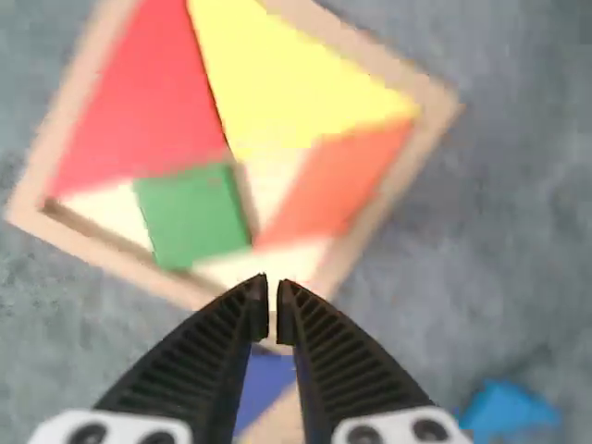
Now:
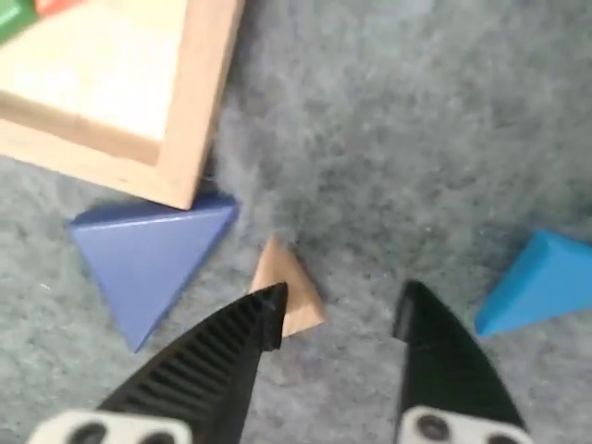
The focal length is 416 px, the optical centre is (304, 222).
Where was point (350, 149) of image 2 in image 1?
[394, 319]
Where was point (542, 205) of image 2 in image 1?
[493, 365]
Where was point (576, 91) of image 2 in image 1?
[512, 307]
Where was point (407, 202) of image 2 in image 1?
[421, 353]
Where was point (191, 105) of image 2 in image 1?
[321, 288]
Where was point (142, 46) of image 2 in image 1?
[299, 253]
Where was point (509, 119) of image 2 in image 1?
[478, 316]
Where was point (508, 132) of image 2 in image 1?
[477, 323]
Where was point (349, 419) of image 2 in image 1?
out of view
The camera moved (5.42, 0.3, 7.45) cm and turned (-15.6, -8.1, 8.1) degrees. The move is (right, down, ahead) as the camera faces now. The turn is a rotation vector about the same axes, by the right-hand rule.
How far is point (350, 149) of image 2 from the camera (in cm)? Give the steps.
In image 1: (394, 319)
Lens distortion: small
With the camera's turn undone = (394, 319) rotated by (15.6, 8.1, -8.1) degrees = (461, 188)
Parallax in x = 461 − 350 = 111 px
Pixels from centre = 461 − 304 = 157 px
Depth = (focal length × move right − pixels from centre × move ahead) / parallax = (416 × 5.42 − 157 × 7.45) / 111 = (2254.72 − 1169.65) / 111 = 1085.07 / 111 = 9.8 cm
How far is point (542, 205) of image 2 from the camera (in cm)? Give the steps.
In image 1: (493, 365)
Lens distortion: small
With the camera's turn undone = (493, 365) rotated by (15.6, 8.1, -8.1) degrees = (570, 220)
Parallax in x = 570 − 542 = 28 px
Pixels from centre = 570 − 304 = 266 px
Depth = (focal length × move right − pixels from centre × move ahead) / parallax = (416 × 5.42 − 266 × 7.45) / 28 = (2254.72 − 1981.7) / 28 = 273.02 / 28 = 9.8 cm
